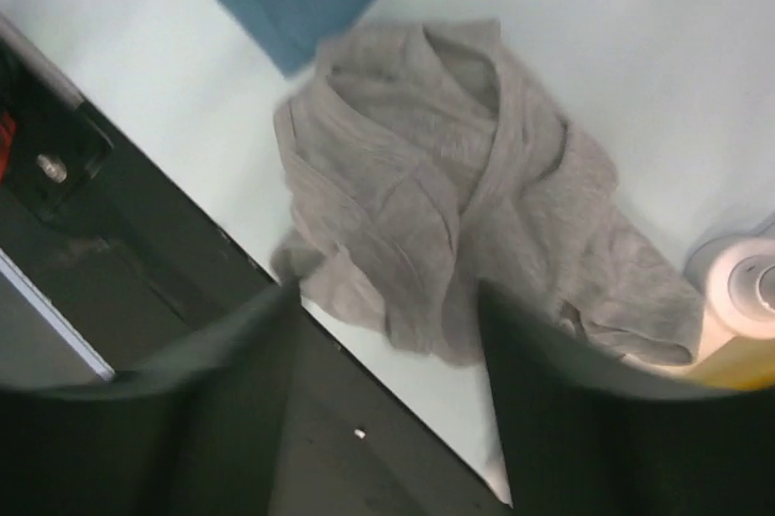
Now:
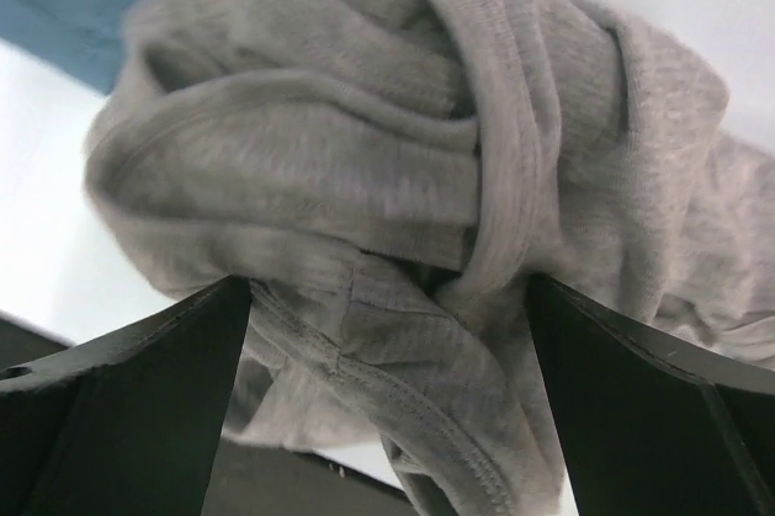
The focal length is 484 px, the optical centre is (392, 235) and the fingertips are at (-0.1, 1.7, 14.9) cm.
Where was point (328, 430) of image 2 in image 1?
[344, 306]
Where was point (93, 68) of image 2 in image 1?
[285, 58]
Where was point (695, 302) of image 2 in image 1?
[579, 310]
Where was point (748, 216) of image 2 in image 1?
[627, 273]
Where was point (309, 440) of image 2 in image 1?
[332, 308]
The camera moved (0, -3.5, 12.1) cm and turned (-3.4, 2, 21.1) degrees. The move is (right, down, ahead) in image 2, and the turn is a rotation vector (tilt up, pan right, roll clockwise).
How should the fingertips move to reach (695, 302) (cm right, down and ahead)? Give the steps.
Match in image 1: (579, 310)
Lens distortion: small
With the camera's turn undone = (579, 310) rotated by (3.4, -2, -21.1) degrees = (569, 213)
Parallax in x = 569 - 695 = -126 px
Pixels from centre = 569 - 392 = 177 px
Depth = (focal length * move right - pixels from centre * move ahead) / parallax = (484 * 0 - 177 * 12.1) / (-126) = (0 - 2141.7) / (-126) = -2141.7 / (-126) = 17.0 cm
Right of the camera: about 10.8 cm
Down from the camera: about 2.4 cm
From the fingertips = (right, down, depth) - fingertips = (10.8, 2.4, 17.0) - (-0.1, 1.7, 14.9) = (10.9, 0.7, 2.1) cm
Is that point where the fingertips would close? no
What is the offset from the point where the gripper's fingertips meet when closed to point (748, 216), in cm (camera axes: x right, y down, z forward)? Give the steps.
Match in image 1: (627, 273)
Lens distortion: small
With the camera's turn undone = (627, 273) rotated by (3.4, -2, -21.1) degrees = (600, 162)
Parallax in x = 600 - 748 = -148 px
Pixels from centre = 600 - 392 = 208 px
Depth = (focal length * move right - pixels from centre * move ahead) / parallax = (484 * 0 - 208 * 12.1) / (-148) = (0 - 2516.8) / (-148) = -2516.8 / (-148) = 17.0 cm
Right of the camera: about 12.7 cm
Down from the camera: about -0.7 cm
From the fingertips = (right, down, depth) - fingertips = (12.7, -0.7, 17.0) - (-0.1, 1.7, 14.9) = (12.8, -2.4, 2.1) cm
Is that point where the fingertips would close? no
